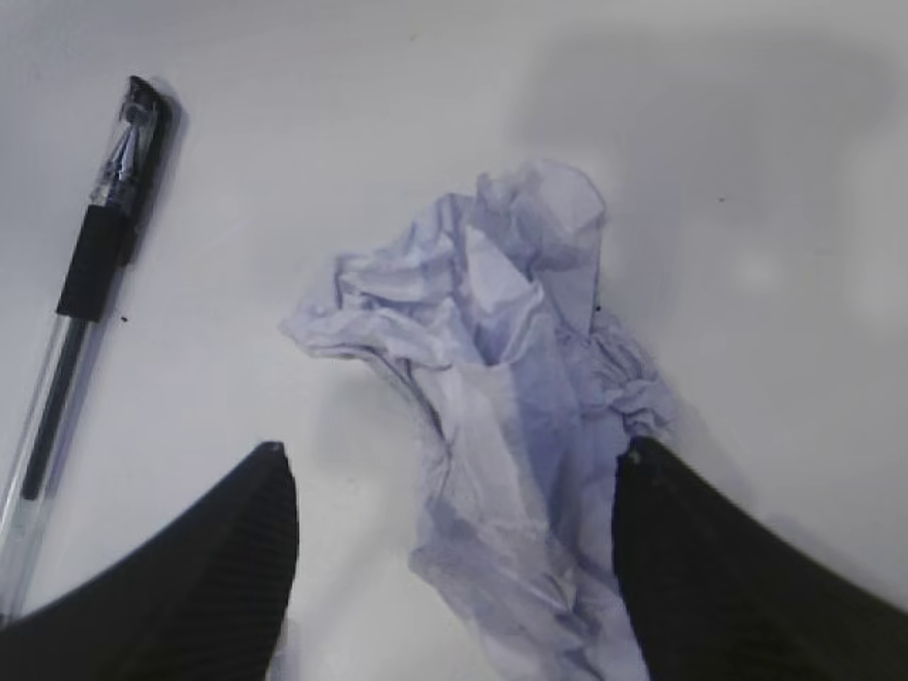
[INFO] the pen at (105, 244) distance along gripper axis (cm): 8.0
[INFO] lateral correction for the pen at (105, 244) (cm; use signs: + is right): -9.0
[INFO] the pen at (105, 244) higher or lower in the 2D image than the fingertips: higher
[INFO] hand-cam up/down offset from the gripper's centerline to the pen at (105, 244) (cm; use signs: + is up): 1.3
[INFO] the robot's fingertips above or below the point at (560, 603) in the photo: above
